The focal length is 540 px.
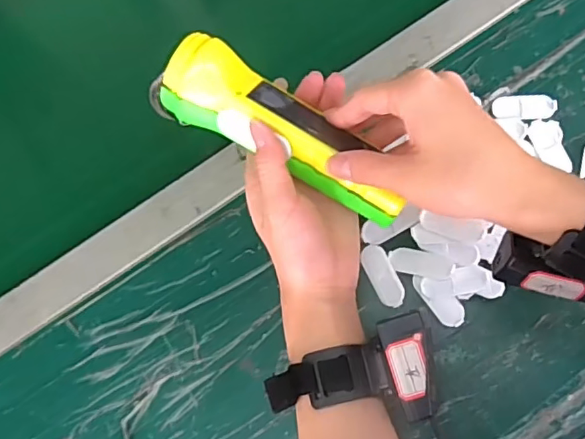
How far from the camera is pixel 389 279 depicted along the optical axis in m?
0.390

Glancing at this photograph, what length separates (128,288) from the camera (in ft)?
1.418

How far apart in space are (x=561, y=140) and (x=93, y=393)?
402 mm

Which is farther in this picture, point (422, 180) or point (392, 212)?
point (392, 212)

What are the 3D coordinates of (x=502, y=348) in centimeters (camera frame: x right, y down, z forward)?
(15.3, 9.3, 36.4)

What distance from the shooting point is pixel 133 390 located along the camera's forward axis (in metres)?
0.406

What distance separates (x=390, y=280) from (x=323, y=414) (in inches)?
4.41

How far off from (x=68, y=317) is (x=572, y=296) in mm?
363

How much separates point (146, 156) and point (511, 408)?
2.349ft

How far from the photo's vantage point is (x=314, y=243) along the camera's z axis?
0.340 m

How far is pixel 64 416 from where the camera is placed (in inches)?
16.25

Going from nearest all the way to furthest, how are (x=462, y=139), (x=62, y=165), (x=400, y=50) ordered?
(x=462, y=139), (x=400, y=50), (x=62, y=165)

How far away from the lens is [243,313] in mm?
413

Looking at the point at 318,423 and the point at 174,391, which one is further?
the point at 174,391

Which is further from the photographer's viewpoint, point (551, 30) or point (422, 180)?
point (551, 30)

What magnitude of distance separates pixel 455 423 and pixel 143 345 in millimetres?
237

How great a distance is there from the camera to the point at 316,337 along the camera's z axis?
1.112ft

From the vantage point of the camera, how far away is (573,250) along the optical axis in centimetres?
26.0

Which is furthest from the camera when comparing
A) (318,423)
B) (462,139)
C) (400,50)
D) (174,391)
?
(400,50)

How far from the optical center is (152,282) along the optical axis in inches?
16.92

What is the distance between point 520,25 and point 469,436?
1.085 feet

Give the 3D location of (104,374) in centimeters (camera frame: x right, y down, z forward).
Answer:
(-13.6, 11.6, 41.8)

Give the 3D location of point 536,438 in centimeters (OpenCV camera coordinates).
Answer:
(17.1, 15.4, 34.2)
